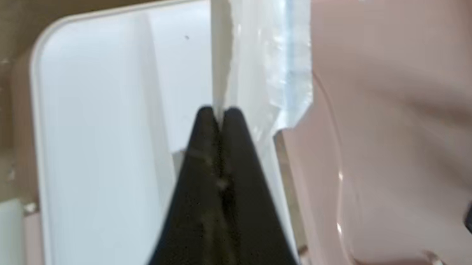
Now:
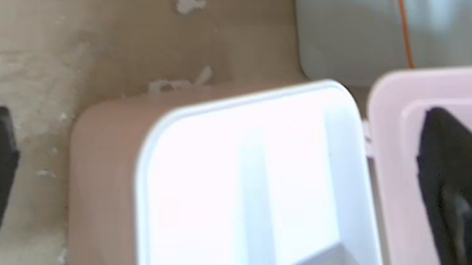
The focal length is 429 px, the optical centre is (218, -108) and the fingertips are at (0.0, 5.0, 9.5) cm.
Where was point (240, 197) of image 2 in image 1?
[133, 84]
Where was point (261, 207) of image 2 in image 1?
[152, 89]
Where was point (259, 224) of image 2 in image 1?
[151, 101]
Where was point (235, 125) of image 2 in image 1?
[127, 31]
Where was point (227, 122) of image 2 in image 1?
[115, 25]
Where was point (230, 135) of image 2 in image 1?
[123, 39]
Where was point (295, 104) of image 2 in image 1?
[180, 11]
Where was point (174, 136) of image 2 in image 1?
[63, 36]
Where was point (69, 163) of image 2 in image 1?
[11, 95]
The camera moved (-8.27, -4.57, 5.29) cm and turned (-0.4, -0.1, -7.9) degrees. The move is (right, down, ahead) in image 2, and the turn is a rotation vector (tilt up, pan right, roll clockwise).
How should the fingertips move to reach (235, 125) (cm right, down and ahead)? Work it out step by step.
Match in image 1: (127, 31)
Lens distortion: small
Corrected for the turn = (127, 31) rotated by (0.4, 0.1, 7.9) degrees = (110, 14)
Disparity in x = 110 - 235 = -125 px
Pixels from centre = 110 - 218 = -108 px
Depth = (focal length * move right - pixels from centre * move ahead) / disparity = (429 * (-8.27) - (-108) * 5.29) / (-125) = (-3547.83 - (-571.32)) / (-125) = -2976.51 / (-125) = 23.8 cm
Right of the camera ≈ 0.9 cm
Down from the camera ≈ 12.1 cm
From the fingertips = (right, down, depth) - fingertips = (0.9, 12.1, 23.8) - (0.0, 5.0, 9.5) = (0.9, 7.1, 14.3) cm
Would closing now pinch that exact spot? no
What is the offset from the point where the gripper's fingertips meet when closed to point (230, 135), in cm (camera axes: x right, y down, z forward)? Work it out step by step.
Match in image 1: (123, 39)
Lens distortion: small
Corrected for the turn = (123, 39) rotated by (0.4, 0.1, 7.9) degrees = (105, 21)
Disparity in x = 105 - 230 = -125 px
Pixels from centre = 105 - 218 = -113 px
Depth = (focal length * move right - pixels from centre * move ahead) / disparity = (429 * (-8.27) - (-113) * 5.29) / (-125) = (-3547.83 - (-597.77)) / (-125) = -2950.06 / (-125) = 23.6 cm
Right of the camera ≈ 0.6 cm
Down from the camera ≈ 12.6 cm
From the fingertips = (right, down, depth) - fingertips = (0.6, 12.6, 23.6) - (0.0, 5.0, 9.5) = (0.6, 7.6, 14.1) cm
Would closing now pinch that exact spot? no
